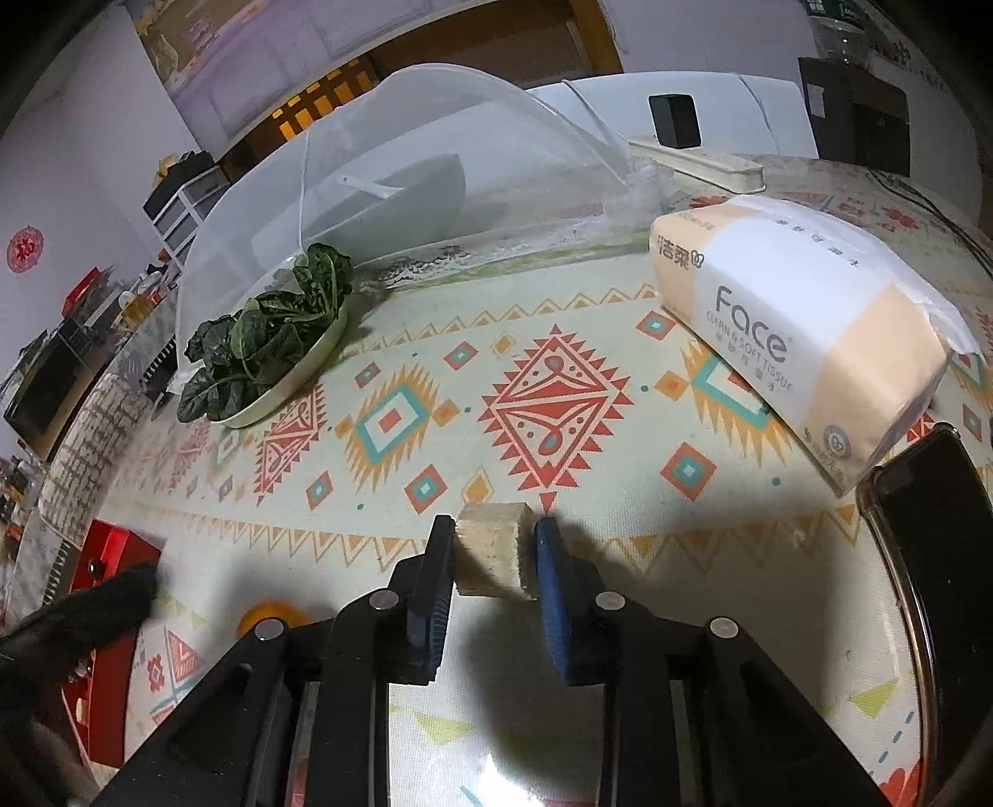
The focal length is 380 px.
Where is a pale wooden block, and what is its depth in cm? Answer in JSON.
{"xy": [494, 550], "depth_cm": 11.0}
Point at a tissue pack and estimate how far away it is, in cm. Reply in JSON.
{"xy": [801, 329], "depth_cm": 8.9}
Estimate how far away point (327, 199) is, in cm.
29.8
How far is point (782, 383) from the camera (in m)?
0.108
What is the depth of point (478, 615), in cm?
12.6
